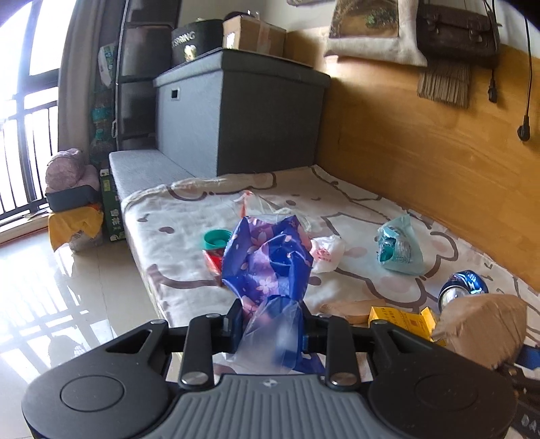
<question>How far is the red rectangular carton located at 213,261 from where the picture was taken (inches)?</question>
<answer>Around 12.5 inches.</answer>
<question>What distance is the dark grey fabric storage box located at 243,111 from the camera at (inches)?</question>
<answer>Depth: 21.7 inches.</answer>
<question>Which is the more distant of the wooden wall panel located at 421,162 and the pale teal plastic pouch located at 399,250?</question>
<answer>Farther: the wooden wall panel</answer>
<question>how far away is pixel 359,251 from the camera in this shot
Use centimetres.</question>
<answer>It's about 42.8 centimetres away.</answer>
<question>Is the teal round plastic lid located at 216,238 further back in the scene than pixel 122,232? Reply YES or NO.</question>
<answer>NO</answer>
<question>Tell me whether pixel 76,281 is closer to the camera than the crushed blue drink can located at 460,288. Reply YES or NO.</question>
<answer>NO</answer>
